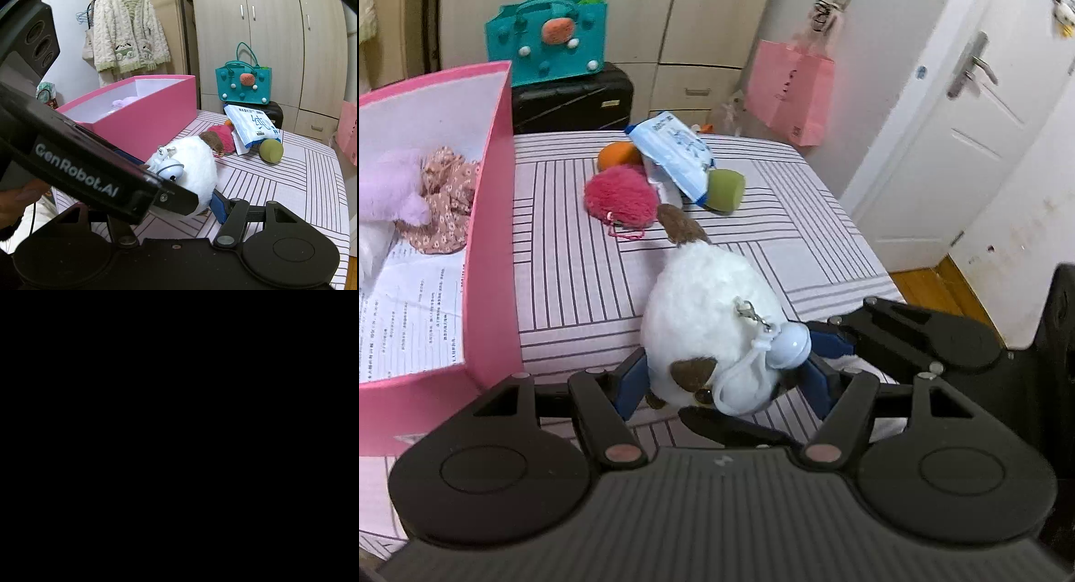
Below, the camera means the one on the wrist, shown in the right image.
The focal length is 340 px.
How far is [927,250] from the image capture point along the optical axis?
4.388 feet

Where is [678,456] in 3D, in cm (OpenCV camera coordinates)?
(-0.7, 3.1, 5.8)

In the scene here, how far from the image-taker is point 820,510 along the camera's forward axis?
0.043m

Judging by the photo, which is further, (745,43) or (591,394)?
(745,43)

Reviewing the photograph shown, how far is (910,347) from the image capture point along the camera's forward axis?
14.2 centimetres

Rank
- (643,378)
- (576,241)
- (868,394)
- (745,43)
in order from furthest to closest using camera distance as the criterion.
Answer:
1. (745,43)
2. (576,241)
3. (643,378)
4. (868,394)

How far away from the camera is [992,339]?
124mm

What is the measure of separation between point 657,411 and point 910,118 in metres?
0.861

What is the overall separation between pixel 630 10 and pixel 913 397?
110.4cm

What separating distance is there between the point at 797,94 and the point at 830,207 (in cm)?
60.4

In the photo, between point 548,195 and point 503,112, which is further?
point 548,195

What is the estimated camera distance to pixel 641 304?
0.240m

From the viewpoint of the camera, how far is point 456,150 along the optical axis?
0.795 feet

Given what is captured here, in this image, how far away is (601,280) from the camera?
0.792 ft

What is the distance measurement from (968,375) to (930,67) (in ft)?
2.614

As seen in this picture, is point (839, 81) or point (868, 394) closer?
point (868, 394)

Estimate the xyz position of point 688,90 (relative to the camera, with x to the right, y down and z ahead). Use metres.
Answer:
(-0.101, -0.715, 1.071)

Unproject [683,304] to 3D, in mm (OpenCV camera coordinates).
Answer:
(-14, 6, 143)

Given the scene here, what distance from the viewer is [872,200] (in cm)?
91.2

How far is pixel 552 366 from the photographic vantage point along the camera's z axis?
193 millimetres

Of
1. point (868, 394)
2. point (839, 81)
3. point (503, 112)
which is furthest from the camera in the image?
point (839, 81)

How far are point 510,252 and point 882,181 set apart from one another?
3.053 feet

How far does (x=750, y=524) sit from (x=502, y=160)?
9.86 inches
